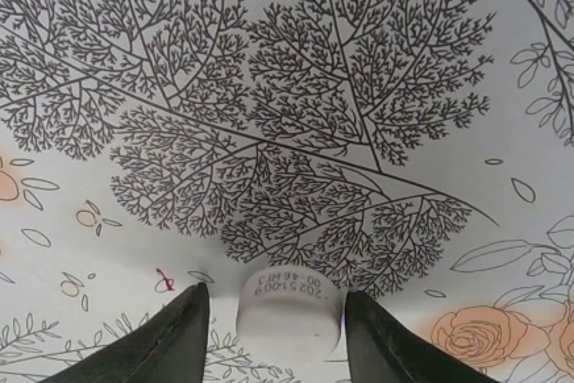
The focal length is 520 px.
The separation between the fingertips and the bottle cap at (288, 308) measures 13 mm.
